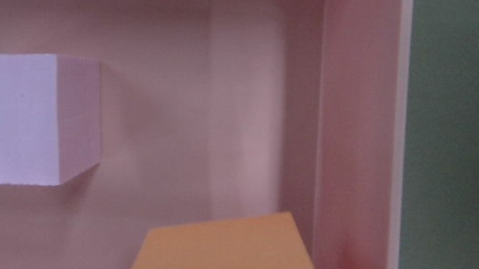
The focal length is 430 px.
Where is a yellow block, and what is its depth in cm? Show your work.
Position in the image: (245, 261)
Opposite edges: (136, 259), (310, 259)
Apparent size = 310 − 136 = 174 px
Real size ≈ 5.8 cm
Depth = focal length × real size ÷ apparent size = 430 × 5.8 ÷ 174 = 14.3 cm
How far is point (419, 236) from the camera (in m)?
0.255
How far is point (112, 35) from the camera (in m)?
0.269
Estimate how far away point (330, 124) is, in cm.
24.1
